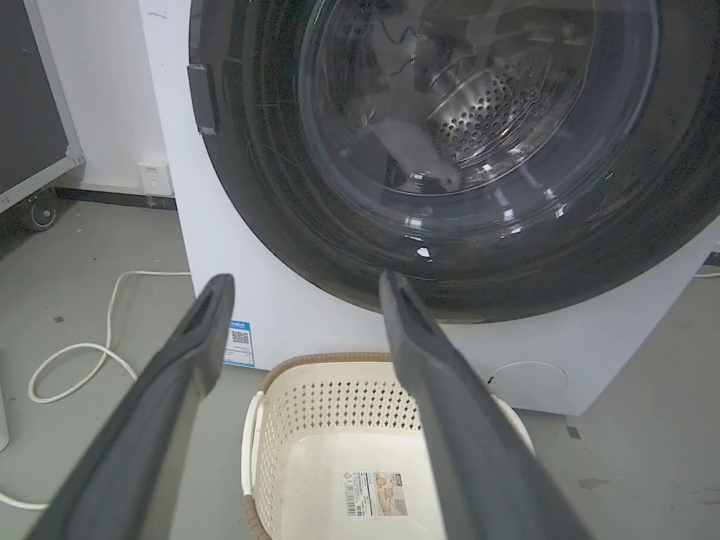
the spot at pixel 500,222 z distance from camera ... 425 mm
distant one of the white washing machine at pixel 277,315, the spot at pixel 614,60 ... the white washing machine at pixel 277,315
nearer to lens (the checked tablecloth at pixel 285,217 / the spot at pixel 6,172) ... not in view
